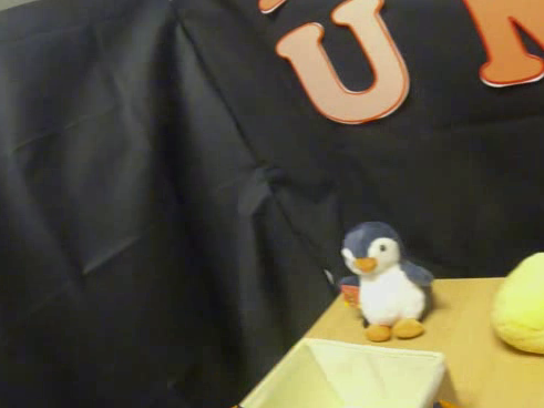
Question: Compute the depth of the plush penguin at (385, 281) in camera coordinates. Report lengths in cm. A rough figure will do. Spell it out.
Answer: fifty-seven centimetres

Question: Which is the more distant of the cream-white storage box at (393, 370) and pixel (450, 310)?
Answer: pixel (450, 310)

Question: From this vantage point, how far off is pixel (360, 68)? Report lengths in cm. A rough figure will do. Spell it out.
Answer: seventy-one centimetres

Question: In this picture, how far from the camera is pixel (520, 294)? Report lengths in cm. A rough figure will do. Spell it out.
Answer: thirty-eight centimetres

